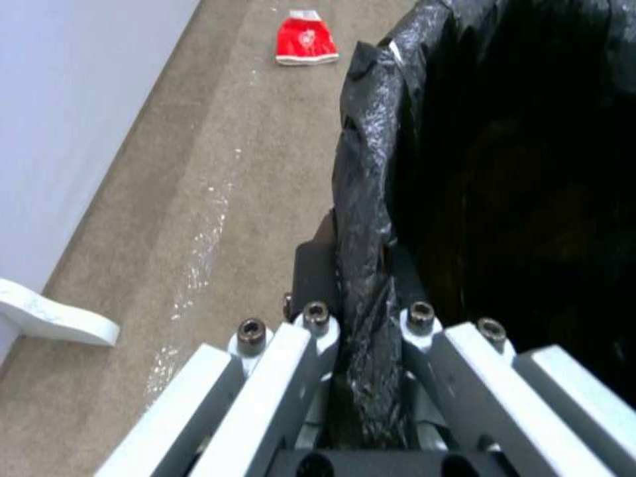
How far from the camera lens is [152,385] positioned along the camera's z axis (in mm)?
496

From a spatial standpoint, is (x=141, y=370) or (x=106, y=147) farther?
(x=106, y=147)

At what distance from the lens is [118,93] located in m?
0.657

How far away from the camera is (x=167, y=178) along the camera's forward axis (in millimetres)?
674

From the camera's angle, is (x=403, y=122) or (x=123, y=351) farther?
(x=123, y=351)

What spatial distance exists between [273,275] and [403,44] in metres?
0.498

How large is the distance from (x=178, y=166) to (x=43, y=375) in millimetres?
358

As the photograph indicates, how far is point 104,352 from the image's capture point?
513mm

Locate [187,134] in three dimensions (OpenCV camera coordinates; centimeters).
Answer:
(-29.7, -17.9, 73.4)

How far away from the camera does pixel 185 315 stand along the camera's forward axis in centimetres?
54.8

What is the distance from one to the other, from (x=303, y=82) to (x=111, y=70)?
1.398 feet

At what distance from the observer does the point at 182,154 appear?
27.83 inches

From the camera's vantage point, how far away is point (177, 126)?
0.745 meters

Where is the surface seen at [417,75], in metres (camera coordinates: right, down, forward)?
(0.036, -0.045, 0.119)

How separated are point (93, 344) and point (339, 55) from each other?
761 mm

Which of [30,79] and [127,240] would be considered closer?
[30,79]

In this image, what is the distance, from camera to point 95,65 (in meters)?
0.589
